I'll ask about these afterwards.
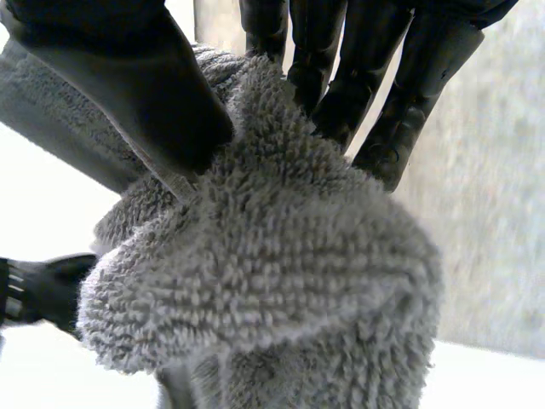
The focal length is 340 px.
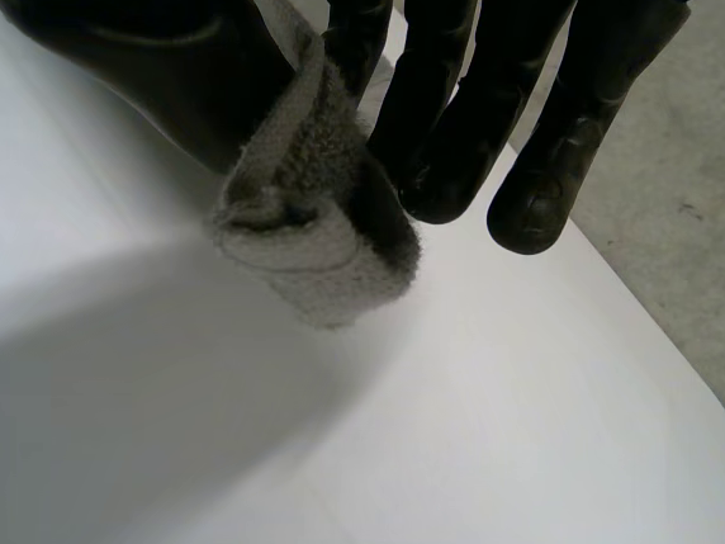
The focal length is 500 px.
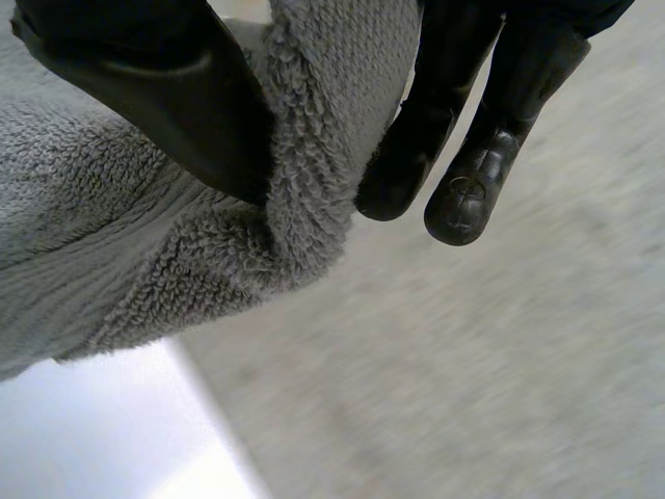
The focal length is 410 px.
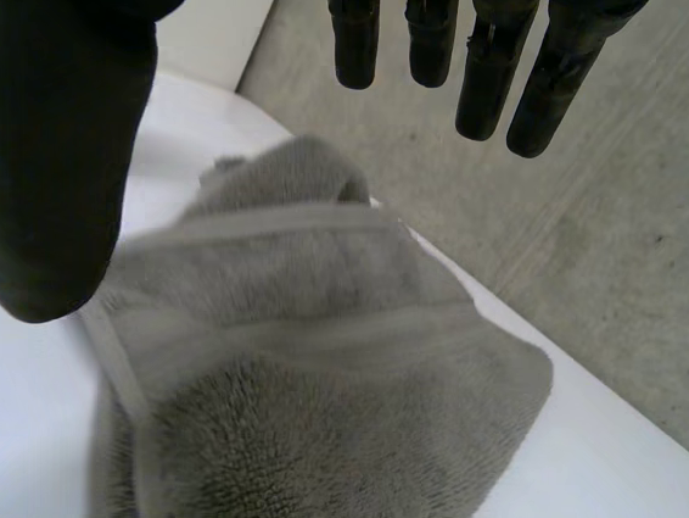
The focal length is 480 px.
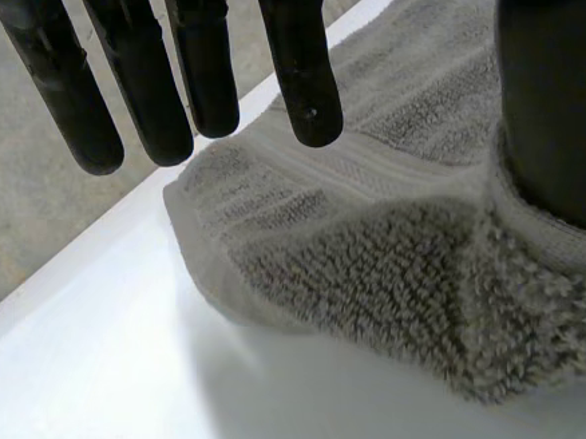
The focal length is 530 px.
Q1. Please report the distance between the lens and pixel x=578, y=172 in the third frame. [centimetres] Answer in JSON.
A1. {"result_cm": 50.8}

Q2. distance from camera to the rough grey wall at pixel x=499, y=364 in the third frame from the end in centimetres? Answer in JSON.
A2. {"result_cm": 51.5}

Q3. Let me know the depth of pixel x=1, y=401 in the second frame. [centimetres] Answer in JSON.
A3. {"result_cm": 12.9}

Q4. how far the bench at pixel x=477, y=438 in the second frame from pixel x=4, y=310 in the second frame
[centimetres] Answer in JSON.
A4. {"result_cm": 20.0}

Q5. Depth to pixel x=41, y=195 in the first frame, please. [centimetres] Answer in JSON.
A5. {"result_cm": 69.4}

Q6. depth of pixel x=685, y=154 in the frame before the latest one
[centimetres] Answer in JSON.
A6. {"result_cm": 47.2}

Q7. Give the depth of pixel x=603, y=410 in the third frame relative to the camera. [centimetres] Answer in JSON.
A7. {"result_cm": 48.7}

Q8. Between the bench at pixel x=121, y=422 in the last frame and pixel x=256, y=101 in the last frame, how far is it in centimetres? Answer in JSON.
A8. {"result_cm": 41.3}

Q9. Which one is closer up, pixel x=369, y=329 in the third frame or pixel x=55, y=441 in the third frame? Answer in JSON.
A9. {"result": "pixel x=55, y=441 in the third frame"}

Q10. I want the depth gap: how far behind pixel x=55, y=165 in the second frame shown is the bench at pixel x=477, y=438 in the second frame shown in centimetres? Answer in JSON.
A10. {"result_cm": 7.2}

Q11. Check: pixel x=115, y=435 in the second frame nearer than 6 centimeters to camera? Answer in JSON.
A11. {"result": false}

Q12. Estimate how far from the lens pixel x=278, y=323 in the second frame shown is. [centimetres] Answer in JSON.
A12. {"result_cm": 20.1}

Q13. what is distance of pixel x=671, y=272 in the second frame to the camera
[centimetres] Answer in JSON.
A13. {"result_cm": 58.3}

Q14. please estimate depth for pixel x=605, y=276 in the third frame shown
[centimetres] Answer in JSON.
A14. {"result_cm": 49.5}

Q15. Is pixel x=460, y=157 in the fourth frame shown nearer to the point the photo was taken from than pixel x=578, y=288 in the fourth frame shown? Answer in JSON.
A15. {"result": false}

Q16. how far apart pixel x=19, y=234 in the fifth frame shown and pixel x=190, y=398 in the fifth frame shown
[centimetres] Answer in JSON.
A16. {"result_cm": 44.9}

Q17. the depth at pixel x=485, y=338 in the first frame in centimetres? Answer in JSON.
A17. {"result_cm": 60.3}

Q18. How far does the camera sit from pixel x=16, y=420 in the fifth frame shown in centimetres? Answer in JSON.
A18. {"result_cm": 28.0}

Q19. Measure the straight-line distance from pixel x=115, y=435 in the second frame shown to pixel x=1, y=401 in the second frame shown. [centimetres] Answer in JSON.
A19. {"result_cm": 3.0}

